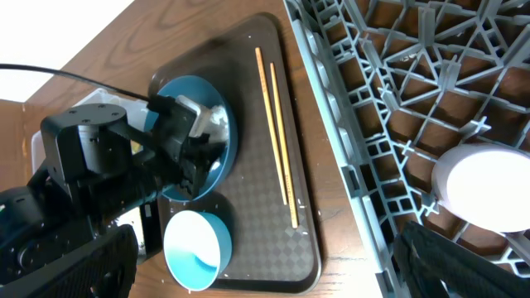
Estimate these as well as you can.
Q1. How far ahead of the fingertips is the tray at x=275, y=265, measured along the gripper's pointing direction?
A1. 208 mm

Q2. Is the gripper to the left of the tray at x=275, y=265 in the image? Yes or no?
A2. yes

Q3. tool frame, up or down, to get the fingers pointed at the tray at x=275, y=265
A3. down

